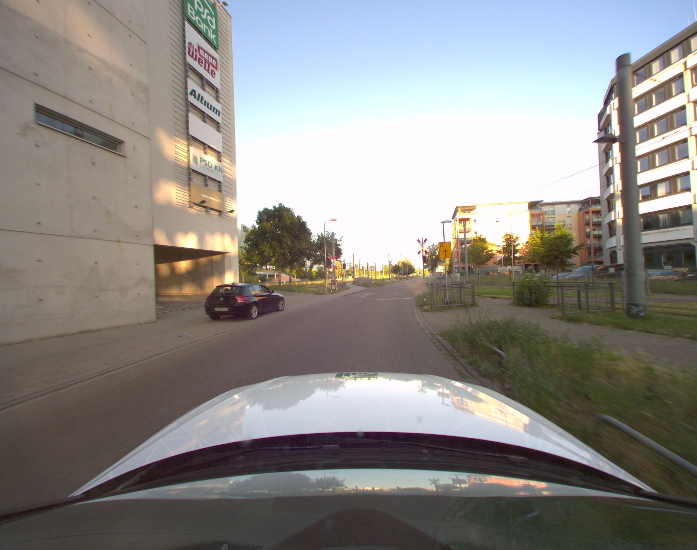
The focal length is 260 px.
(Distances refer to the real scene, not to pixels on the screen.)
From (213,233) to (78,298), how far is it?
13.5 meters

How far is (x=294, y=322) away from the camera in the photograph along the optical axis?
9.66 m

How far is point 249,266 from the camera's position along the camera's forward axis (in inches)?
1480

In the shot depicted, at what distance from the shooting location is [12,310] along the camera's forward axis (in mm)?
6482

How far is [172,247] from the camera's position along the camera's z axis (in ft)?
55.9

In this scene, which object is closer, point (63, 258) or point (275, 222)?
point (63, 258)

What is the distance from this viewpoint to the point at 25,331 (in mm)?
6666

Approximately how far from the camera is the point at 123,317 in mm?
8769

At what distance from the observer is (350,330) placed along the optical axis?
301 inches

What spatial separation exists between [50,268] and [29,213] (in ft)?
4.86

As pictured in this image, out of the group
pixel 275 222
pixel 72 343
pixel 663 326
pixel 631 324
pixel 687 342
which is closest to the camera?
pixel 687 342

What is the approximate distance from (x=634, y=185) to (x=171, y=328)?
1384 cm

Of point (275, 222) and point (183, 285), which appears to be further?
point (275, 222)

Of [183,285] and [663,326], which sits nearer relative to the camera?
[663,326]

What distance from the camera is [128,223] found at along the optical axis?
901 centimetres

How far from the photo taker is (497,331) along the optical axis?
4718mm

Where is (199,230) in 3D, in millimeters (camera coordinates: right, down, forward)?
(-11234, -3120, 19091)

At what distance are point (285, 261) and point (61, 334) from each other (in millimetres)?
29266

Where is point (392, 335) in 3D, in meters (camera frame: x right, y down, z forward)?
(1.03, 1.62, 6.86)

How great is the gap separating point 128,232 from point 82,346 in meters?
4.27

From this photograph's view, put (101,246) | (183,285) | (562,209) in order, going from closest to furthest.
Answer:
(101,246) → (183,285) → (562,209)

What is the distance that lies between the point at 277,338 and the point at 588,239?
254ft

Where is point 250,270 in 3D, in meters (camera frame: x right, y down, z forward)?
(-14.67, -0.45, 37.27)
